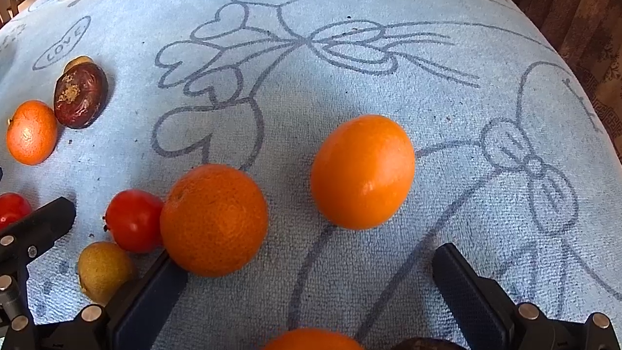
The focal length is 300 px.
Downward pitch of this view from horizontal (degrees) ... 59 degrees
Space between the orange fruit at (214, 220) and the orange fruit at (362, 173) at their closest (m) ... 0.017m
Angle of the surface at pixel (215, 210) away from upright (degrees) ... 79 degrees
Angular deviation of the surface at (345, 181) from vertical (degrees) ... 50 degrees
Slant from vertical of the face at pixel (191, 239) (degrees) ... 58 degrees
